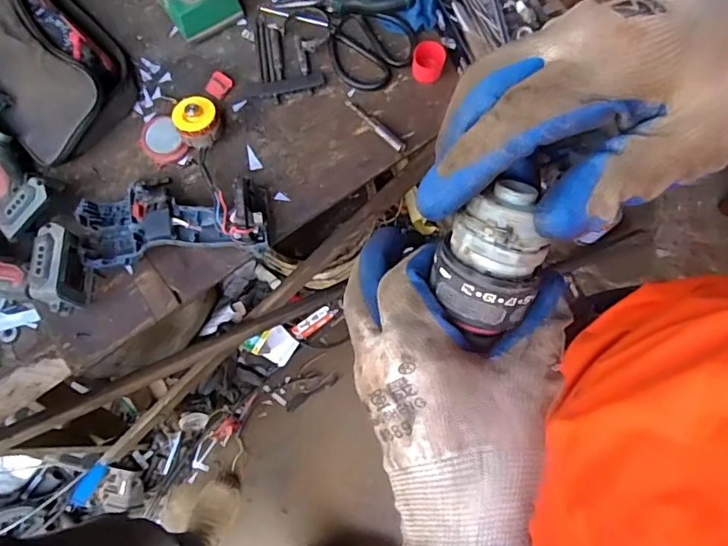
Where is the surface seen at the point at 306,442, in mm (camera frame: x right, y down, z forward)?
(-140, 415, 1318)

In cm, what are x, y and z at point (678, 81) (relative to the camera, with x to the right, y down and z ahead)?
(11.2, -6.8, 19.2)

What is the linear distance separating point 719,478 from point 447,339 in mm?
162

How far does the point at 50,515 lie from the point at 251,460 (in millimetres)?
449

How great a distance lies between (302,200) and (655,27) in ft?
1.449

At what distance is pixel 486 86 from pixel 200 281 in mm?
423

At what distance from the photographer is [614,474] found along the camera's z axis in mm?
314

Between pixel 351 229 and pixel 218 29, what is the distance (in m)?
0.358

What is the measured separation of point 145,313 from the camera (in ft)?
1.816

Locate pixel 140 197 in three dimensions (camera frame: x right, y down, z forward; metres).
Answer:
(-0.226, -0.076, 0.544)

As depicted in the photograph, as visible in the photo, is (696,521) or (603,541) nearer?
(696,521)

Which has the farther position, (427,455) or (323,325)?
(323,325)

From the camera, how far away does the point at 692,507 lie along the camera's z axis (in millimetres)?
266

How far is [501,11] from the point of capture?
0.613 metres

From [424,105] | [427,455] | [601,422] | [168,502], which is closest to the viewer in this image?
[427,455]

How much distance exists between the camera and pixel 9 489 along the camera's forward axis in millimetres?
1184

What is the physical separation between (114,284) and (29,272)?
84 millimetres

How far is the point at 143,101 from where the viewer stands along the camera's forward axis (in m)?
0.609

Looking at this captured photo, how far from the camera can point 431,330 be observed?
22.4 cm

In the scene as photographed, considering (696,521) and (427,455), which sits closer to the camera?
(427,455)

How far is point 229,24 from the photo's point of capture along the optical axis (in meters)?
0.629

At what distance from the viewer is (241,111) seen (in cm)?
61.4

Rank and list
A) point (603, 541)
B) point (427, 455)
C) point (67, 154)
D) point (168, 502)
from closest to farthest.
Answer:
point (427, 455) < point (603, 541) < point (67, 154) < point (168, 502)
